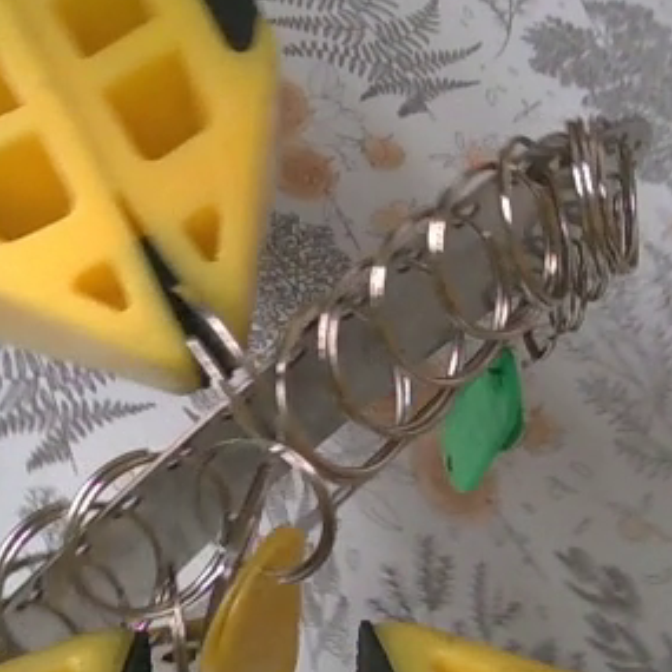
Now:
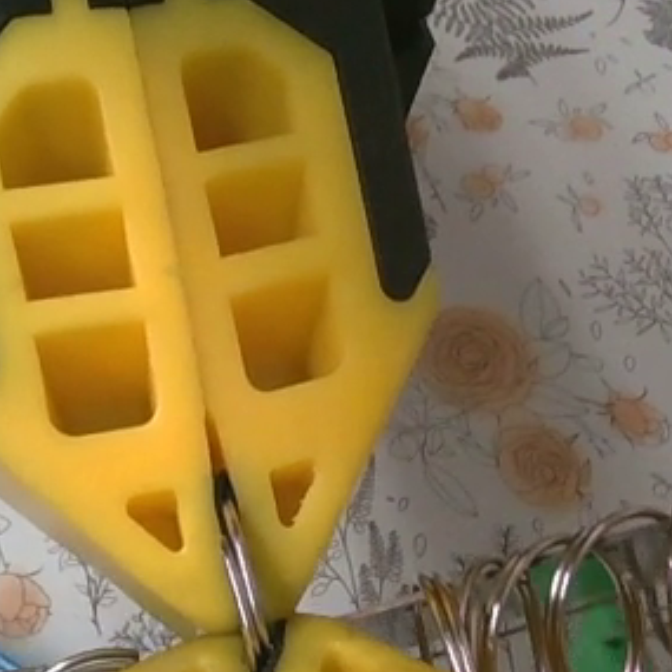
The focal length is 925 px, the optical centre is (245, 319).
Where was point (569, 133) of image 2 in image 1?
[465, 164]
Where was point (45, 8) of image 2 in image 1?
moved
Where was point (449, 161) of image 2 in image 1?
[359, 200]
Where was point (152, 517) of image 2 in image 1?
moved
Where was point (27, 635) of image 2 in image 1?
out of view
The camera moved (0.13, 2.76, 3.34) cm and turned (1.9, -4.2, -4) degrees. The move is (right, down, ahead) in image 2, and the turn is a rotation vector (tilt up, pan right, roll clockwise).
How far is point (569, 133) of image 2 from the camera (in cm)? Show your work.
Match in image 1: (465, 164)
Lens distortion: small
With the camera's turn undone = (465, 164) rotated by (-1.9, 4.2, 4) degrees = (546, 211)
Shift in y = 211 − 133 = 78 px
Pixels from centre = 211 − 319 = -108 px
Depth = (focal length × move down − pixels from centre × move ahead) / shift = (925 × 2.76 − (-108) × 3.34) / 78 = (2553 − (-360.72)) / 78 = 2913.72 / 78 = 37.4 cm
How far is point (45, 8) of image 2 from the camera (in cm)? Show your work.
Match in image 1: it moved, so can't triangulate
Estimated depth ≈ 9.0 cm
